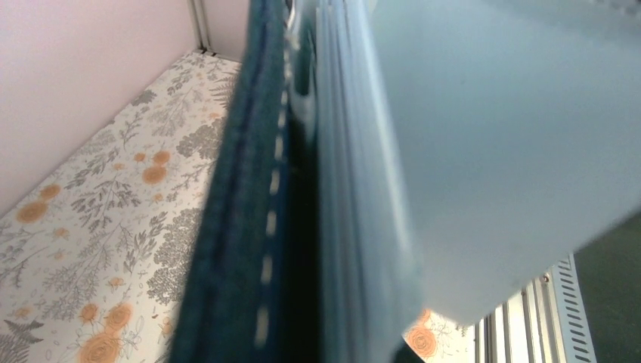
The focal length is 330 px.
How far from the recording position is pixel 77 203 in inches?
20.45

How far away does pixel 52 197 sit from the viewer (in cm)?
52.3

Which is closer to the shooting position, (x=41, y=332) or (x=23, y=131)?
(x=41, y=332)

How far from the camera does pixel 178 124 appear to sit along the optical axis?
64.9 cm

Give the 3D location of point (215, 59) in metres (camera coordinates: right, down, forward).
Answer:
(-0.262, -0.297, 0.800)

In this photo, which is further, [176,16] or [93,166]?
[176,16]

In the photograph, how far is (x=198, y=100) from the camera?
2.296ft

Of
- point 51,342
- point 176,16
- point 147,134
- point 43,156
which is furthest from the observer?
point 176,16

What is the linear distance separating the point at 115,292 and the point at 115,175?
21.5cm

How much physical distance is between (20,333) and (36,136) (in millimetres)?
295

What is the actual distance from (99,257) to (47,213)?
12.7 centimetres

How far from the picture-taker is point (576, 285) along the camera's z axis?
490 mm

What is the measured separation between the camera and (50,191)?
52.9cm

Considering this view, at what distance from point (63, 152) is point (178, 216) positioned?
0.839ft

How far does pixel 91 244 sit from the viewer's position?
1.567 ft

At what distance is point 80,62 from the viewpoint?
1.808 feet

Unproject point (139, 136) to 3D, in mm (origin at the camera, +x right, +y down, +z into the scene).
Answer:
(-349, -84, 621)
